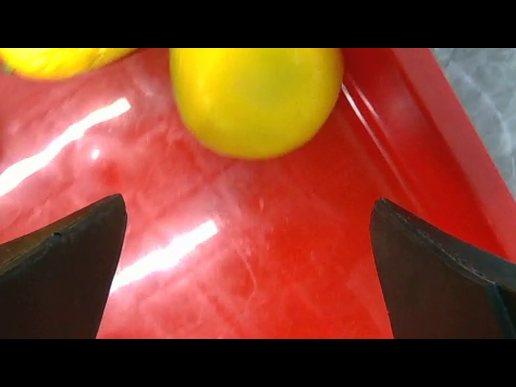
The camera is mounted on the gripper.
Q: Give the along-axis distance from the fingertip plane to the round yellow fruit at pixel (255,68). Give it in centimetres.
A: 4.8 centimetres
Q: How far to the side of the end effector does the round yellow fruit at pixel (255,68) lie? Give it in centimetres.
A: 0.3 centimetres to the right
